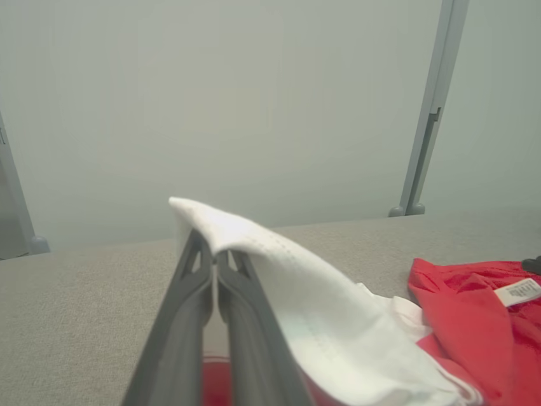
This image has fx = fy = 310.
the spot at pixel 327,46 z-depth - 0.707 m
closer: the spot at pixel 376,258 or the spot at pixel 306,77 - the spot at pixel 376,258
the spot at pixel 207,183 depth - 0.750 m
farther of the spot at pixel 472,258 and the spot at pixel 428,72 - the spot at pixel 428,72
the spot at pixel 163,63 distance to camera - 0.618 m
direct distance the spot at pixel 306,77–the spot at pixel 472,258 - 0.484 m
